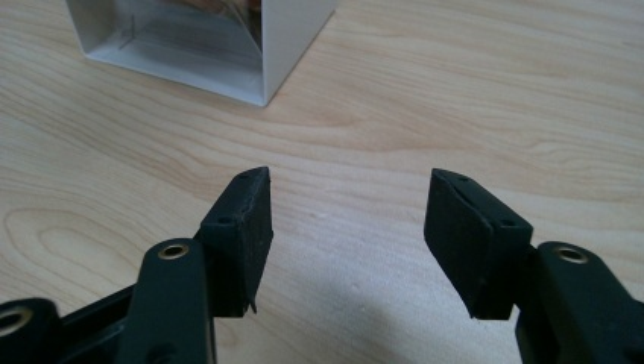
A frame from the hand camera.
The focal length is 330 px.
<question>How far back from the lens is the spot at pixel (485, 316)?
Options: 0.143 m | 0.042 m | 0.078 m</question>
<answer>0.078 m</answer>
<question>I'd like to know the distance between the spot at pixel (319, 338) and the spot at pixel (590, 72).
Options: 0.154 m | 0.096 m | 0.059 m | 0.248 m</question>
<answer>0.248 m</answer>
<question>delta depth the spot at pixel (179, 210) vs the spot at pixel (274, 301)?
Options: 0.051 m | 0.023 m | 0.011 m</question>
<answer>0.023 m</answer>
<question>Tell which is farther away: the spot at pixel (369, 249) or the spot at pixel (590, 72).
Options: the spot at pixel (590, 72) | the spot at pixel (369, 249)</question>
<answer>the spot at pixel (590, 72)</answer>
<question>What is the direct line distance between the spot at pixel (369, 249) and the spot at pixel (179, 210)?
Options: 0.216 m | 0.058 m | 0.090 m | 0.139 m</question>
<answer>0.090 m</answer>
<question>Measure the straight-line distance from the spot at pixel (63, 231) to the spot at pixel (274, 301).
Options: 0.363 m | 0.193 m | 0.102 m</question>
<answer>0.102 m</answer>
